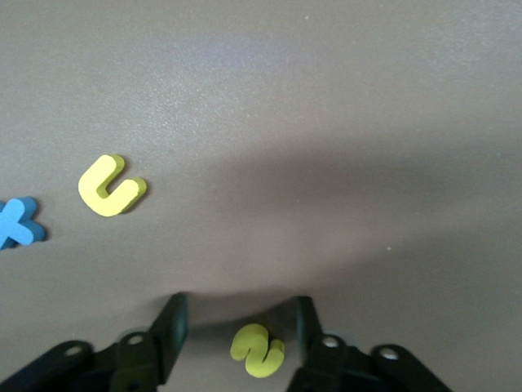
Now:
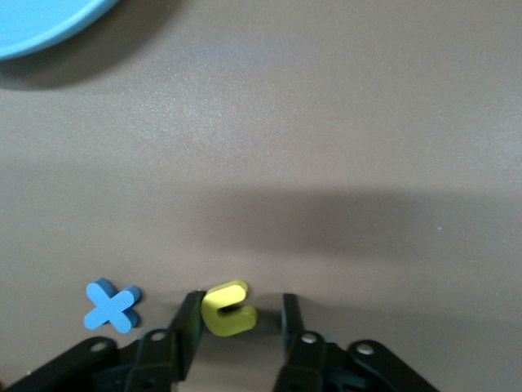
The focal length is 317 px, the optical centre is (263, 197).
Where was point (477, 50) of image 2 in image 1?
out of view
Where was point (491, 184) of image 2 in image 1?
out of view
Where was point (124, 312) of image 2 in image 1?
[20, 222]
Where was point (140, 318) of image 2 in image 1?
[47, 229]
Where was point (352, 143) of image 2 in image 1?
out of view
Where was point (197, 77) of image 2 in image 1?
out of view
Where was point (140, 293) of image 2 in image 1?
[36, 204]
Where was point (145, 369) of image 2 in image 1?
on the gripper
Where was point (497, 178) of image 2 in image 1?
out of view
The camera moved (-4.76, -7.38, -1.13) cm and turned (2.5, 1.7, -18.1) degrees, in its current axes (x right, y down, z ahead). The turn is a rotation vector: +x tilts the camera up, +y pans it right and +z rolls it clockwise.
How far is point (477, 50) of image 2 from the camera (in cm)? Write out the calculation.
Match in image 1: out of view, so can't triangulate
Estimated depth ≈ 14.0 cm
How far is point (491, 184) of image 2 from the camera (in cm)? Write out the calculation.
Match in image 1: out of view, so can't triangulate
Estimated depth ≈ 14.5 cm
